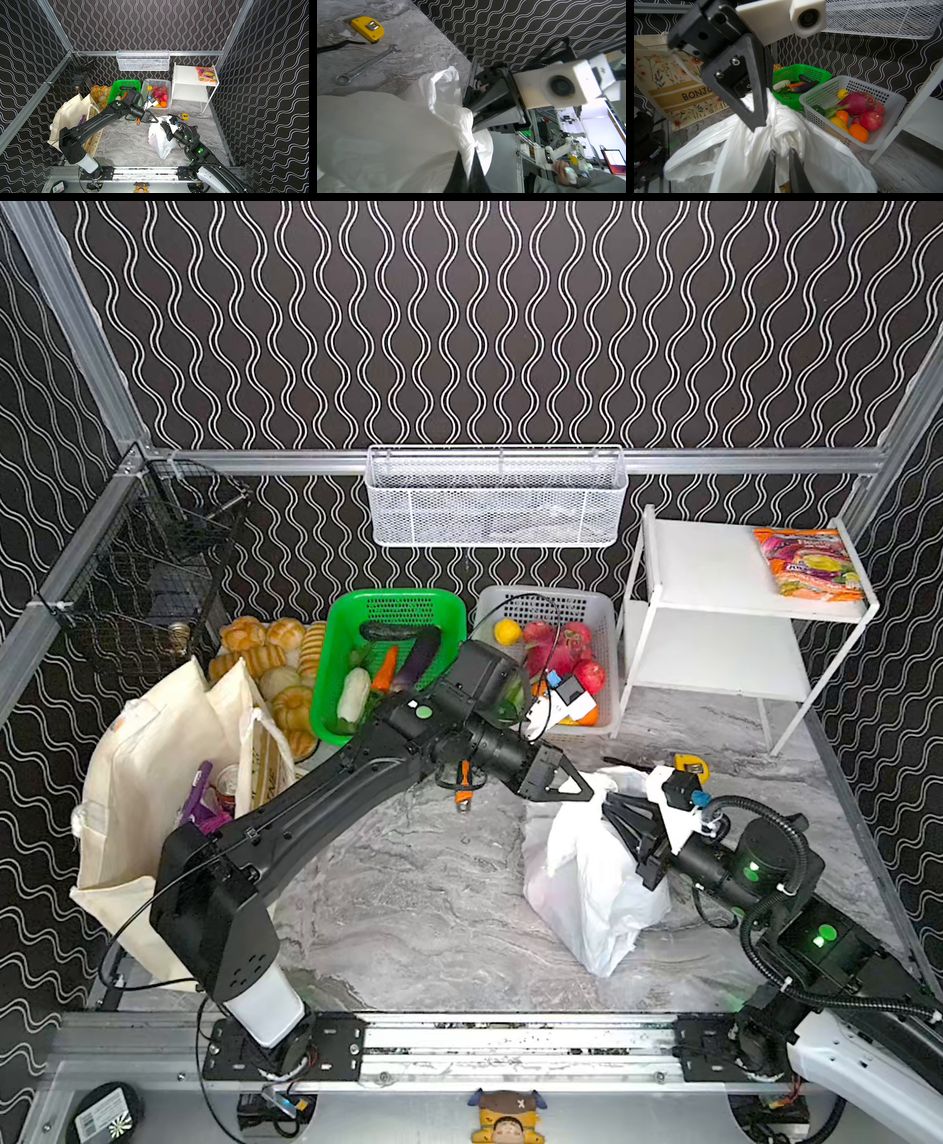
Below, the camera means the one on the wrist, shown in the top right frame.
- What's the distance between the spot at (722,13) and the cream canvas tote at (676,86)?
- Roughly 438 mm
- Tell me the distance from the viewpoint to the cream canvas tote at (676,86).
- Roughly 375 mm
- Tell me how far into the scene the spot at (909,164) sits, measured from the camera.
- Roughly 324 mm
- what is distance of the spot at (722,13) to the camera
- Roughly 83 mm
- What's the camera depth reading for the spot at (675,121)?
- Roughly 423 mm
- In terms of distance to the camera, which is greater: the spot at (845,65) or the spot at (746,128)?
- The spot at (845,65)
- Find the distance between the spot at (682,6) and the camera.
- Roughly 459 mm
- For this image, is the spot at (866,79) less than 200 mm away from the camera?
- No
